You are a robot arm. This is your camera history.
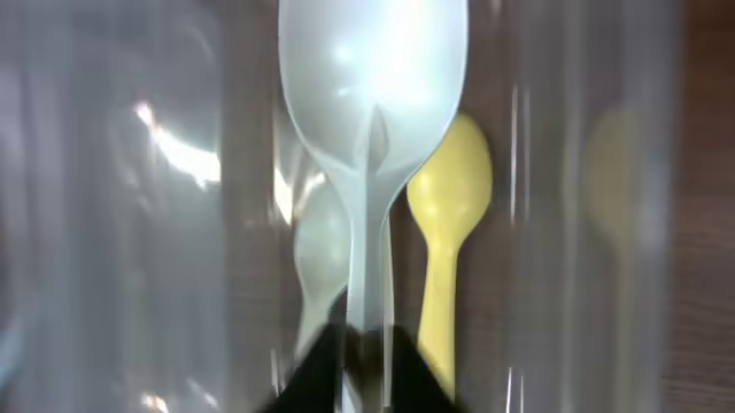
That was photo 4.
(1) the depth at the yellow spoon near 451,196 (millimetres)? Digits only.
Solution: 152
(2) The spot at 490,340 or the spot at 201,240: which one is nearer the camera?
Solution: spot at 490,340
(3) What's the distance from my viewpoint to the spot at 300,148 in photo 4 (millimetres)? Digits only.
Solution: 183
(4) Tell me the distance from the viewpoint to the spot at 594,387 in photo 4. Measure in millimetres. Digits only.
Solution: 154
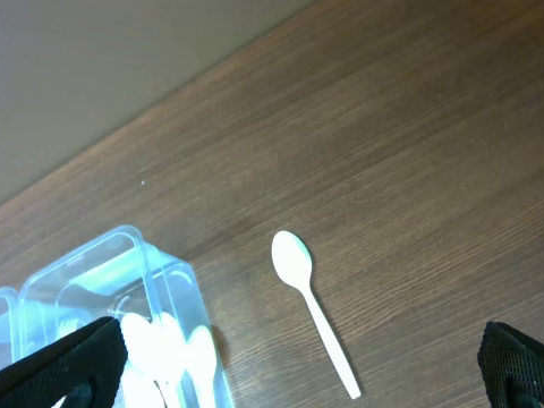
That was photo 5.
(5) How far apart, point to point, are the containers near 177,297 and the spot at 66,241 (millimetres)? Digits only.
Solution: 190
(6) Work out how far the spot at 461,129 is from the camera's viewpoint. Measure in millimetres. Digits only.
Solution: 356
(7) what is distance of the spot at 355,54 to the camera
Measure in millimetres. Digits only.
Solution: 434
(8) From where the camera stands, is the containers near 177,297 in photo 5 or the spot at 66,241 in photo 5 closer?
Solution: containers near 177,297 in photo 5
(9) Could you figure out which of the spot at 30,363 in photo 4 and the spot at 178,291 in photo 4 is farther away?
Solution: spot at 30,363 in photo 4
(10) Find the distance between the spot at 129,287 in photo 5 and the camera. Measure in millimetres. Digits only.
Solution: 416
